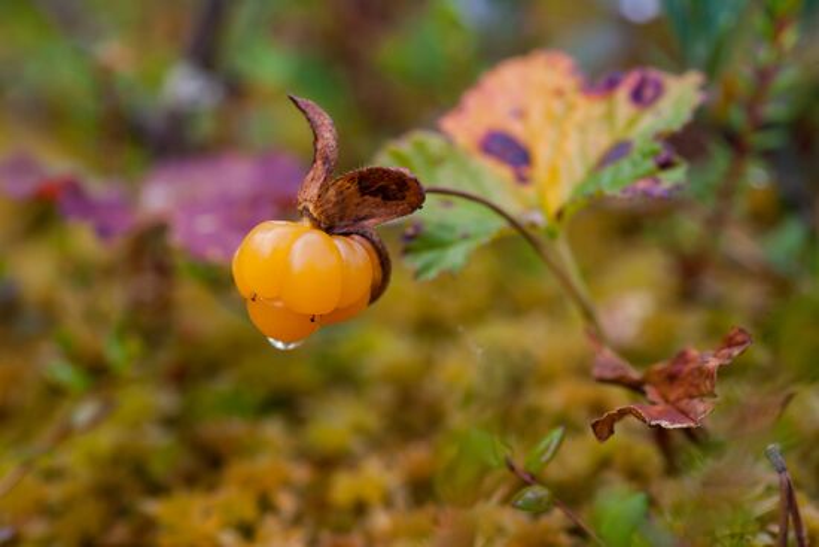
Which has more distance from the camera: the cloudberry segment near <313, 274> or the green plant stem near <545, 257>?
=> green plant stem
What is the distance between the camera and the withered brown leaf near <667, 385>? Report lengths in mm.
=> 129
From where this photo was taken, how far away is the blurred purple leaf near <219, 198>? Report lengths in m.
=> 0.175
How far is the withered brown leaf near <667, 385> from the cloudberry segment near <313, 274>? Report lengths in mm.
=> 42
